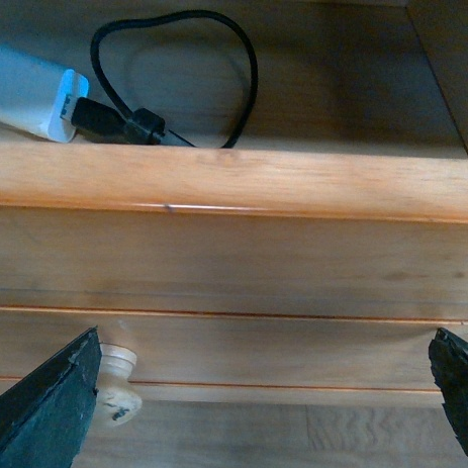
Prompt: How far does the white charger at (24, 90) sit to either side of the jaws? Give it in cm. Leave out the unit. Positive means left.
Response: +11.2

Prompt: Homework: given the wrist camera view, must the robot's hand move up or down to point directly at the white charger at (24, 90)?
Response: up

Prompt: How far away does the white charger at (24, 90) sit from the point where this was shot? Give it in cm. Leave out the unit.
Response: 20.4

